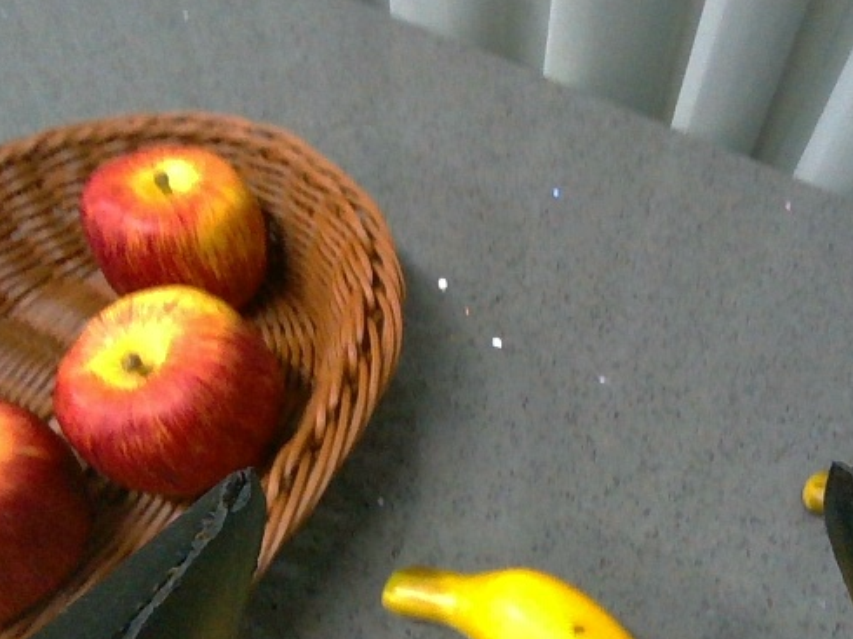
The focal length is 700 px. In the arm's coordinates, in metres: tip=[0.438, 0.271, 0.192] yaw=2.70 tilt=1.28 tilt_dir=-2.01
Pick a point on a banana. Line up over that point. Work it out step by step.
Banana: pixel (549, 638)
Where the gripper would land: below the image
Gap right in the image ≈ 0.015 m
Gap up in the image ≈ 0.025 m
Image right, in the arm's axes = (cos(yaw), sin(yaw)) = (cos(2.70), sin(2.70)) = (-0.904, 0.427)
Image up, in the arm's axes = (-sin(yaw), cos(yaw)) = (-0.427, -0.904)
Move = gap right * image right + gap up * image up = 0.015 * (-0.904, 0.427) + 0.025 * (-0.427, -0.904) = (-0.024, -0.016) m
New position = tip + move = (0.438, 0.271) + (-0.024, -0.016) = (0.414, 0.255) m
Distance to move = sqrt((-0.024)^2 + (-0.016)^2) = 0.029 m
Lined up to begin with (within 0.02 m)? 0.029 >= 0.02, so no
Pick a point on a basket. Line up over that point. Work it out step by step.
Basket: pixel (7, 284)
Where the gripper would land: below the image
Gap right in the image ≈ -0.221 m
Gap up in the image ≈ 0.178 m
Image right, in the arm's axes = (cos(yaw), sin(yaw)) = (cos(2.70), sin(2.70)) = (-0.904, 0.427)
Image up, in the arm's axes = (-sin(yaw), cos(yaw)) = (-0.427, -0.904)
Move = gap right * image right + gap up * image up = -0.221 * (-0.904, 0.427) + 0.178 * (-0.427, -0.904) = (0.124, -0.255) m
New position = tip + move = (0.438, 0.271) + (0.124, -0.255) = (0.562, 0.016) m
Distance to move = sqrt(0.124^2 + (-0.255)^2) = 0.284 m
Lined up to begin with (within 0.02 m)? 0.284 >= 0.02, so no
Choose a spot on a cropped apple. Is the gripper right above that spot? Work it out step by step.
Cropped apple: pixel (171, 216)
Where the gripper would land: below the image
Gap right in the image ≈ -0.123 m
Gap up in the image ≈ 0.161 m
Image right, in the arm's axes = (cos(yaw), sin(yaw)) = (cos(2.70), sin(2.70)) = (-0.904, 0.427)
Image up, in the arm's axes = (-sin(yaw), cos(yaw)) = (-0.427, -0.904)
Move = gap right * image right + gap up * image up = -0.123 * (-0.904, 0.427) + 0.161 * (-0.427, -0.904) = (0.042, -0.198) m
New position = tip + move = (0.438, 0.271) + (0.042, -0.198) = (0.480, 0.073) m
Distance to move = sqrt(0.042^2 + (-0.198)^2) = 0.202 m
Lined up (within 0.02 m)? 0.202 >= 0.02, so no
